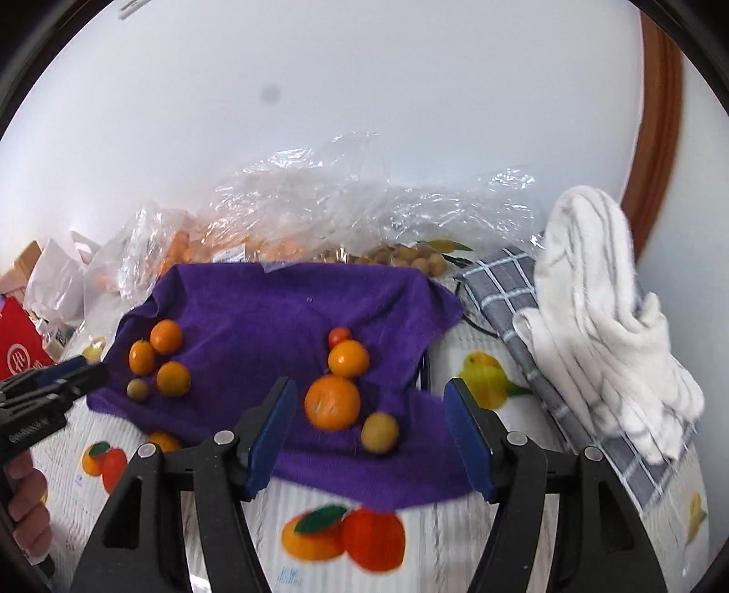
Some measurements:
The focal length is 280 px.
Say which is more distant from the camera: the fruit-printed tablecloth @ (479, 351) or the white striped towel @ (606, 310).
Looks like the fruit-printed tablecloth.
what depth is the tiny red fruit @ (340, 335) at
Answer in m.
Estimated at 0.243 m.
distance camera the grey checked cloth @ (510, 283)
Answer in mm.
About 268 mm.
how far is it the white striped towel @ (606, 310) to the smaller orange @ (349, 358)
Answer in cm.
Roughly 21.7 cm in a straight line.
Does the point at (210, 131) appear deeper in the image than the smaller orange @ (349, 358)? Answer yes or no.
Yes
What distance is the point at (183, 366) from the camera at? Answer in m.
I'd say 0.213 m.
